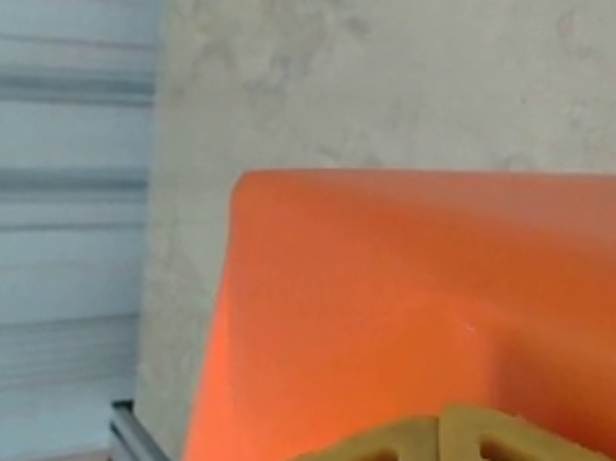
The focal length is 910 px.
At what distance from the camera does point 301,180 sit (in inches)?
5.87

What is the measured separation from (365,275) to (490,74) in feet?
0.742

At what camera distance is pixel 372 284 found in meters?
0.121

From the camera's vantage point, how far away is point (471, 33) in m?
0.340

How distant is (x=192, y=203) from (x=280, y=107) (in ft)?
0.453

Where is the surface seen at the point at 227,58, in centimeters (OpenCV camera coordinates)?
(-4.8, -10.3, 54.8)

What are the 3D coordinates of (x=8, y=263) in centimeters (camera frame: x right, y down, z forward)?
(-21.3, 2.2, 69.9)

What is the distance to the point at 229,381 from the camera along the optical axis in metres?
0.149

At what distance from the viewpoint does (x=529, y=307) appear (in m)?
0.096

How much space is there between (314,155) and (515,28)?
158 mm

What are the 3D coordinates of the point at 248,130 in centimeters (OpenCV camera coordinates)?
(-3.3, -5.8, 52.3)

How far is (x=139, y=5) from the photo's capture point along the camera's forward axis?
2.255 ft

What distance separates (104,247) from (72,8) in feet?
0.598

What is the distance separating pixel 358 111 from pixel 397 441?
339 millimetres

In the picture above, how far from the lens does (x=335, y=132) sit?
1.425ft

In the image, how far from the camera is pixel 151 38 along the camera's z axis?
69.7cm

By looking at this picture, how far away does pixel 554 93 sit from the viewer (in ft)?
0.987
